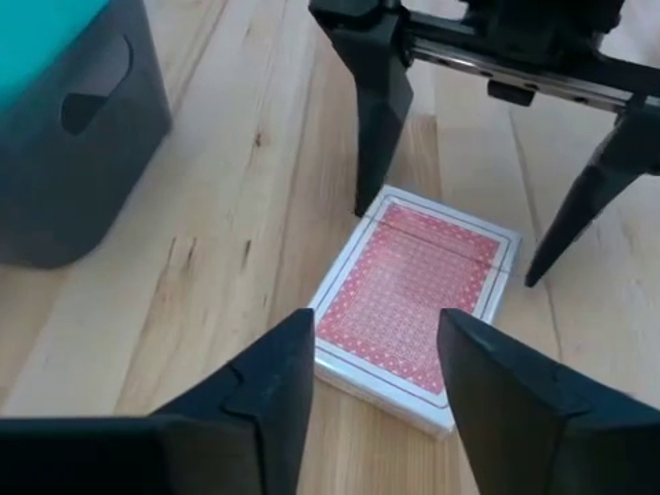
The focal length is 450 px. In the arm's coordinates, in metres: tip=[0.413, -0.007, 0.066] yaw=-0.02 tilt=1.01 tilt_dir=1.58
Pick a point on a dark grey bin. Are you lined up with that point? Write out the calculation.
Dark grey bin: at (14, 193)
Going straight down, the gripper lands at: (377, 422)
Gap right in the image ≈ -0.133 m
Gap up in the image ≈ 0.065 m
Image right, in the arm's axes = (cos(yaw), sin(yaw)) = (cos(-0.02), sin(-0.02)) = (1.000, -0.020)
Image up, in the arm's axes = (-sin(yaw), cos(yaw)) = (0.020, 1.000)
Move = gap right · image right + gap up · image up = -0.133 · (1.000, -0.020) + 0.065 · (0.020, 1.000) = (-0.132, 0.068) m
Goal = tip + move = (0.413, -0.007) + (-0.132, 0.068) = (0.281, 0.061) m
Distance to move = √((-0.132)² + 0.068²) = 0.148 m
Lined up (within 0.02 m)? 0.148 ≥ 0.02, so no
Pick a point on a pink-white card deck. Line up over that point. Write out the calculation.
Pink-white card deck: at (424, 261)
Going straight down, the gripper lands at: (377, 422)
Gap right in the image ≈ 0.022 m
Gap up in the image ≈ 0.059 m
Image right, in the arm's axes = (cos(yaw), sin(yaw)) = (cos(-0.02), sin(-0.02)) = (1.000, -0.020)
Image up, in the arm's axes = (-sin(yaw), cos(yaw)) = (0.020, 1.000)
Move = gap right · image right + gap up · image up = 0.022 · (1.000, -0.020) + 0.059 · (0.020, 1.000) = (0.023, 0.059) m
Goal = tip + move = (0.413, -0.007) + (0.023, 0.059) = (0.436, 0.052) m
Distance to move = √(0.023² + 0.059²) = 0.063 m
Already lined up (within 0.02 m)? 0.063 ≥ 0.02, so no
